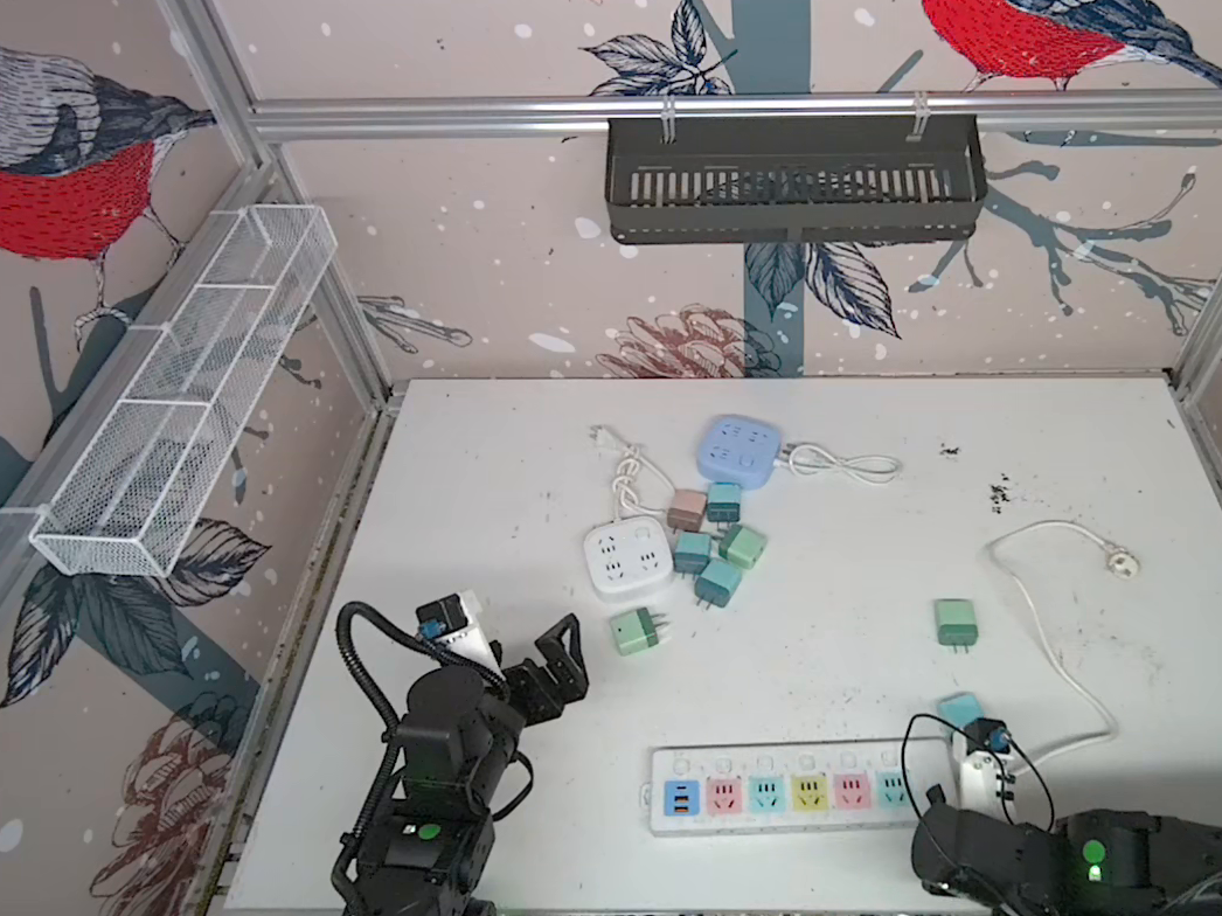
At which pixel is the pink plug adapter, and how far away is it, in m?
(688, 504), 1.079 m
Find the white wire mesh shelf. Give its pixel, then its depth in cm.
(132, 497), 71.9 cm
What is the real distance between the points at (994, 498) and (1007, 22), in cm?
55.5
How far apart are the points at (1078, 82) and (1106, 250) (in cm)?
24.8
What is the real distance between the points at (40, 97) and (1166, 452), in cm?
128.5
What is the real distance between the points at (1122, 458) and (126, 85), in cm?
120.1
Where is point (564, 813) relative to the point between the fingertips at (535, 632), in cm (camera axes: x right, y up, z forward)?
3.0, -18.1, -0.3
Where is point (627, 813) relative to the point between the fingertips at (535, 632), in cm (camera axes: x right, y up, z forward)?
9.4, -17.9, -0.7
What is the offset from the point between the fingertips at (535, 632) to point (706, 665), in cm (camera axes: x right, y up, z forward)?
16.7, -6.0, 11.0
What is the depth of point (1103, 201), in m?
1.063
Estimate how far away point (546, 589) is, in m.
1.022
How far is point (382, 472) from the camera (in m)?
1.143
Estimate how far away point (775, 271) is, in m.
1.145
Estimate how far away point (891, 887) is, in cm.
81.4
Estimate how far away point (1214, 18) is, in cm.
89.1
